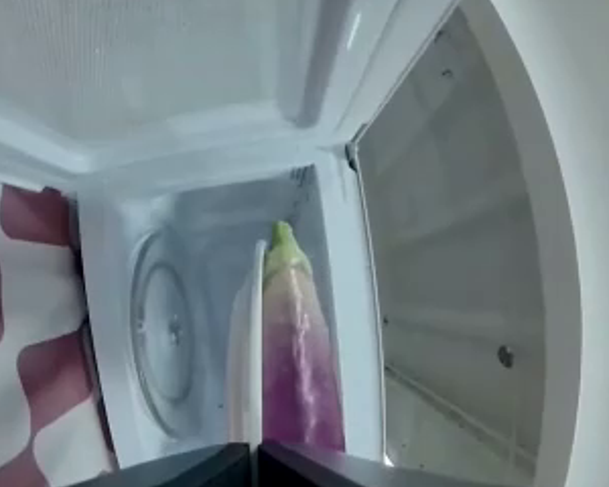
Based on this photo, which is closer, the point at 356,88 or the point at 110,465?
the point at 356,88

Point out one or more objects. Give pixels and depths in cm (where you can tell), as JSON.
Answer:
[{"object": "eggplant", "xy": [301, 362], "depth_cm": 13.1}, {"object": "plate", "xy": [244, 354]}]

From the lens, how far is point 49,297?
0.593 feet

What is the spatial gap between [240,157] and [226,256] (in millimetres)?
277

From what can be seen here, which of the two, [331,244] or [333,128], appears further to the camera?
[331,244]

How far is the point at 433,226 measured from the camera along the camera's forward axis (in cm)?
403.3

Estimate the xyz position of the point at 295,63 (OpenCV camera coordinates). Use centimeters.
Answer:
(-0.2, -8.8, 14.3)

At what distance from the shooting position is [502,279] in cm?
285.4

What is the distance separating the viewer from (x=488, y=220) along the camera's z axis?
9.945 feet

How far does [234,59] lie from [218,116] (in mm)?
48

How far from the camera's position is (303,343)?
13.5cm

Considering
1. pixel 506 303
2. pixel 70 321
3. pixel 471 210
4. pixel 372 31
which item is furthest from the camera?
pixel 471 210

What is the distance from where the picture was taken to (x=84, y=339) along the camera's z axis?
21.6 centimetres

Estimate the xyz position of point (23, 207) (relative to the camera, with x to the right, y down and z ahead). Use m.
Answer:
(-0.196, -0.032, 0.163)

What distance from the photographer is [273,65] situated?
143 millimetres

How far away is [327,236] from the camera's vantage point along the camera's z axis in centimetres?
24.0

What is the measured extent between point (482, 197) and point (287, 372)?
3.52 m

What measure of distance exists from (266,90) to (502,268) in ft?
10.99
